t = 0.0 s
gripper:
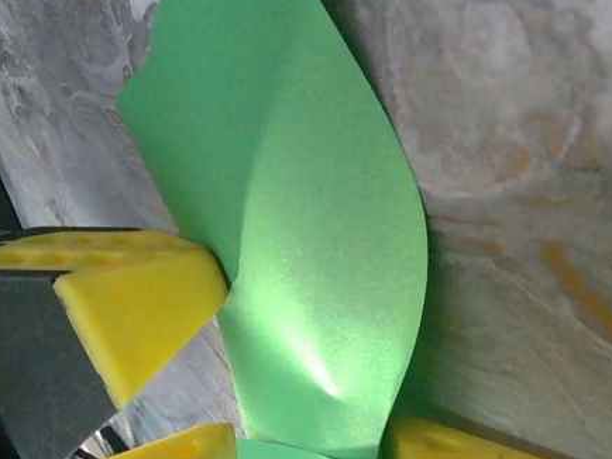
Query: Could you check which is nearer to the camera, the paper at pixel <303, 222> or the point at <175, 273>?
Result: The paper at pixel <303, 222>.
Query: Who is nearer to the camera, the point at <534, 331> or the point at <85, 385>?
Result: The point at <534, 331>.
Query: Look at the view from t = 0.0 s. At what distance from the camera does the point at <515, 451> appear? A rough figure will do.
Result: ~8 cm.
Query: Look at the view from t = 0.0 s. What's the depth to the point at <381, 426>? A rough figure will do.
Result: ~10 cm.
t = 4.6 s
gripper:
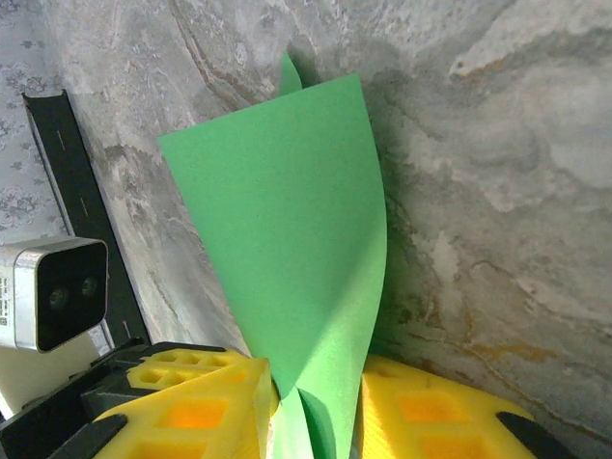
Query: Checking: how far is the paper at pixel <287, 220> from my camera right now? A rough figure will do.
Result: ~8 cm.
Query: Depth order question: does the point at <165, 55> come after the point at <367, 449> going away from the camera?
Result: Yes.
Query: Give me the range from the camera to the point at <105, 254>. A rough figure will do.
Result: ~18 cm.
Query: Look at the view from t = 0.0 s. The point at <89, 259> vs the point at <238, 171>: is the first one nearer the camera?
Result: No.
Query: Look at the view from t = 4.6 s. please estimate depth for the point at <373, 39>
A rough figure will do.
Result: ~7 cm.
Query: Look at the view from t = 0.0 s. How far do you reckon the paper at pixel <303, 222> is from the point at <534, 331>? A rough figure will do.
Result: ~4 cm.
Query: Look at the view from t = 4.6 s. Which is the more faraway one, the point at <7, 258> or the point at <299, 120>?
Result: The point at <7, 258>.
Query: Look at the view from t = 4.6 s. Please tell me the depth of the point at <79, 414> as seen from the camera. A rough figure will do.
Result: ~16 cm.
